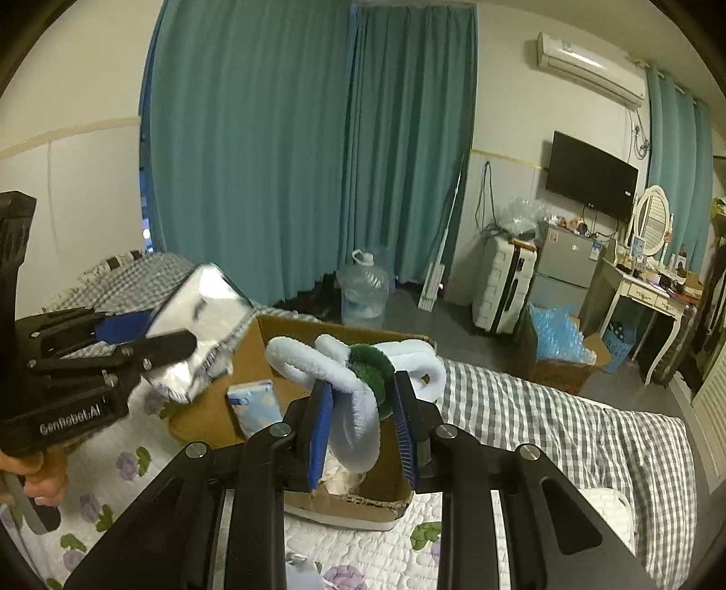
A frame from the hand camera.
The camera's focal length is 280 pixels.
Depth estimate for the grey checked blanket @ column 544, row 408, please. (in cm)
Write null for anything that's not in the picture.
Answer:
35.0 cm
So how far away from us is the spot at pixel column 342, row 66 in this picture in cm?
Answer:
145.7 cm
